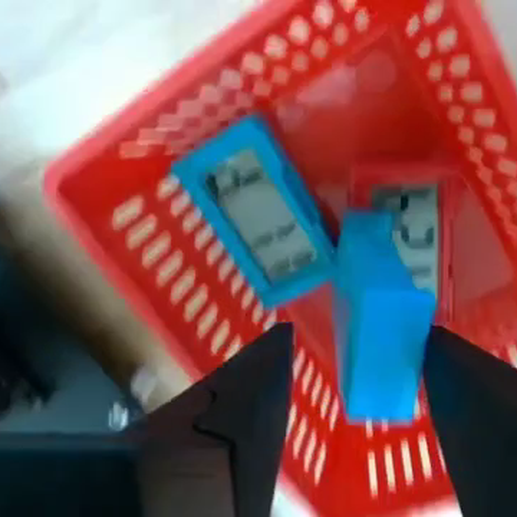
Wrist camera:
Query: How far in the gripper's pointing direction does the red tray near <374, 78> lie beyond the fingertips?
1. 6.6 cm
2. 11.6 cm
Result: 1
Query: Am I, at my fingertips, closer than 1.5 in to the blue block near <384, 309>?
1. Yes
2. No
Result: 1
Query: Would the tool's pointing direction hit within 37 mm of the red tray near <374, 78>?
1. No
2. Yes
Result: 1
